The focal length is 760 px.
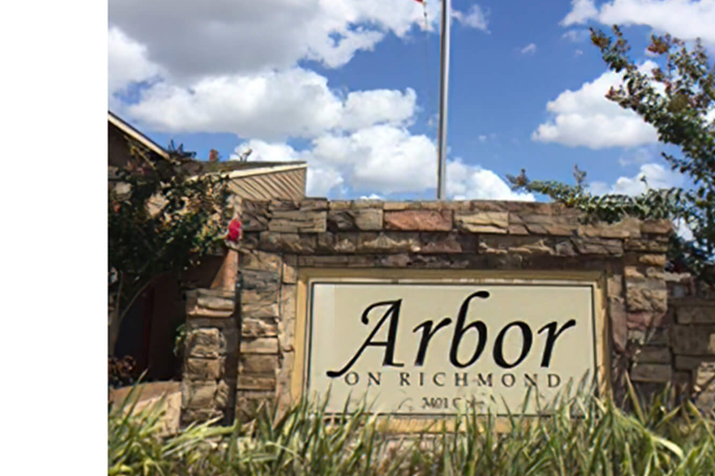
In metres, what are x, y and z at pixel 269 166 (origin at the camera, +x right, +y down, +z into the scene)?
(-1.36, -1.13, 12.00)

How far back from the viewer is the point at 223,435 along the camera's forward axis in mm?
3463

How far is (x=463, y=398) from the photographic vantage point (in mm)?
3834

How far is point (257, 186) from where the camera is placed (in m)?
11.8

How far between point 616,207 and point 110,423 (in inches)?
122

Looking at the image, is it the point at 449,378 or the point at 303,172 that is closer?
the point at 449,378

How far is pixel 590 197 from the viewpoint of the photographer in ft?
16.3

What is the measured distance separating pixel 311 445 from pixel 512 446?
0.83 metres

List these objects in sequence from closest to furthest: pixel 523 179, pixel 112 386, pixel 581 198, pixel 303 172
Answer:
pixel 581 198, pixel 523 179, pixel 112 386, pixel 303 172

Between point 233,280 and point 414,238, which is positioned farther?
point 233,280

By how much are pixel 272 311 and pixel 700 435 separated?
2.15 m

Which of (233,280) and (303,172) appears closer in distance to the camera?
(233,280)

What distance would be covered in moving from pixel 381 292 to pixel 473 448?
42.1 inches

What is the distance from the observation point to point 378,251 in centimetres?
400

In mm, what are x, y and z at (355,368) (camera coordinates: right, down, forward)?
(-8, 656, 3931)

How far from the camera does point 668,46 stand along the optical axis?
161 inches

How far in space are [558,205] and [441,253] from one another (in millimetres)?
677

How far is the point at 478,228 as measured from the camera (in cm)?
393

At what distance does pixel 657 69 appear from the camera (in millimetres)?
4129

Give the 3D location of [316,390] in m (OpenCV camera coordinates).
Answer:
(-0.20, 0.76, 3.94)

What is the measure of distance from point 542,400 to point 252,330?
152 cm

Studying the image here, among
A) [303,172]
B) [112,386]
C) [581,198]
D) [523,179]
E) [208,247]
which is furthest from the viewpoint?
[303,172]

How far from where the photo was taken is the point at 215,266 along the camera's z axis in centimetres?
973
